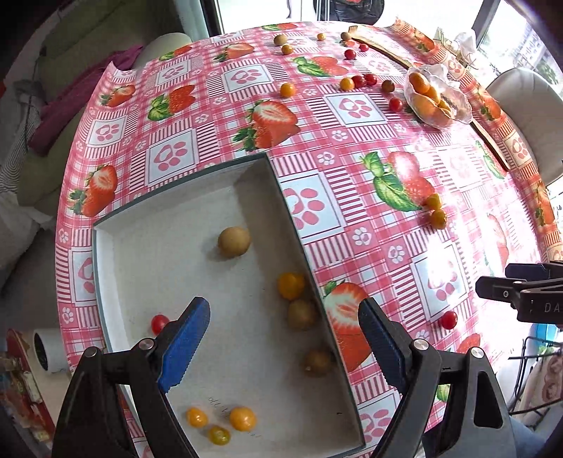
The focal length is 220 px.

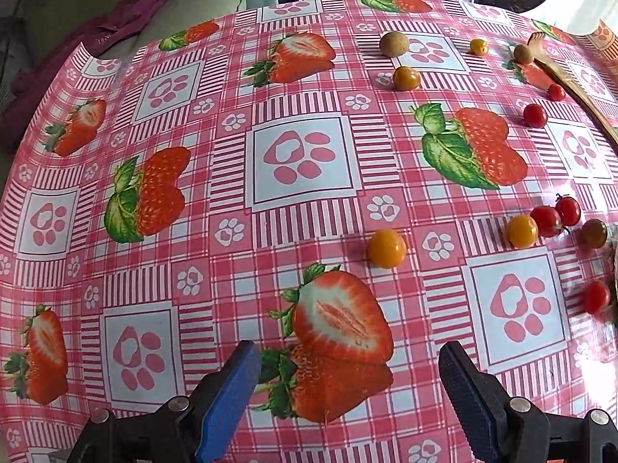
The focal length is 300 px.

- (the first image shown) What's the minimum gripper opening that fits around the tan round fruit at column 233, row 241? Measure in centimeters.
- Roughly 2.8 centimeters.
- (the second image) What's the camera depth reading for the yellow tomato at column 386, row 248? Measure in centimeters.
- Roughly 15.6 centimeters.
